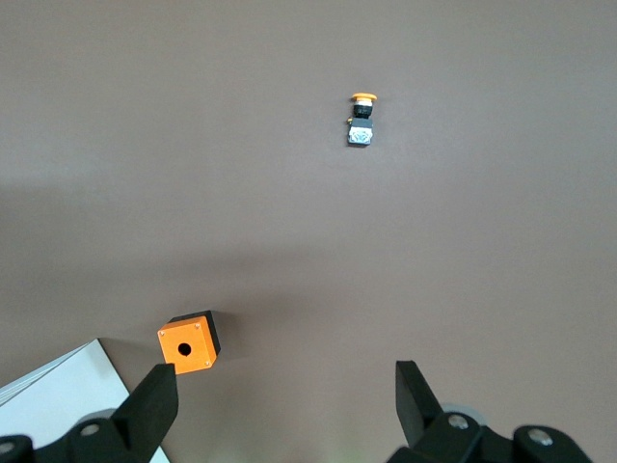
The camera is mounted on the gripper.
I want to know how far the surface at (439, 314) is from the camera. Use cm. roughly 64.6 cm
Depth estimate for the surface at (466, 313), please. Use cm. roughly 64.5 cm
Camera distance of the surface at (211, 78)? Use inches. roughly 23.8 in
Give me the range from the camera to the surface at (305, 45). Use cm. roughly 59.5 cm
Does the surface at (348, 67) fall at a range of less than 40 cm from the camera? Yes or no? no
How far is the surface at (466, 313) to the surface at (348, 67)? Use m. roughly 0.459 m
